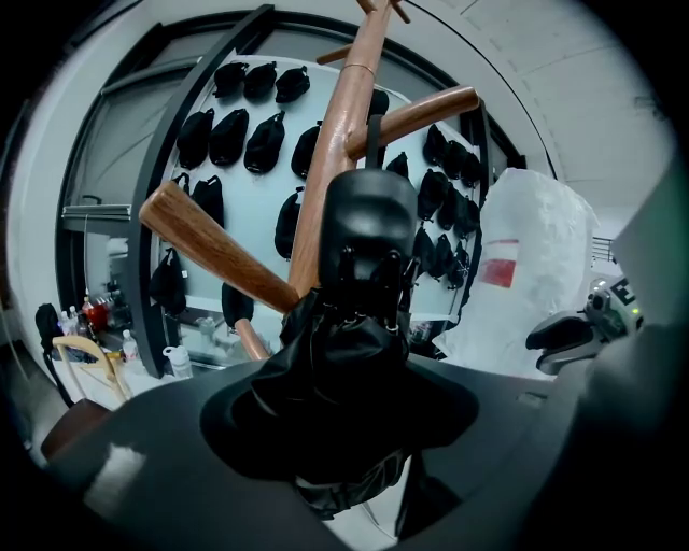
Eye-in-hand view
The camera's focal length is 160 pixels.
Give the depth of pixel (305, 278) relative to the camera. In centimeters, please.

10.2 centimeters

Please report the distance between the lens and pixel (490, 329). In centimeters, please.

26.4 centimeters

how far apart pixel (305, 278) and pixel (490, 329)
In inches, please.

15.1 inches

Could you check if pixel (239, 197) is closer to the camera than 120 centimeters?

yes

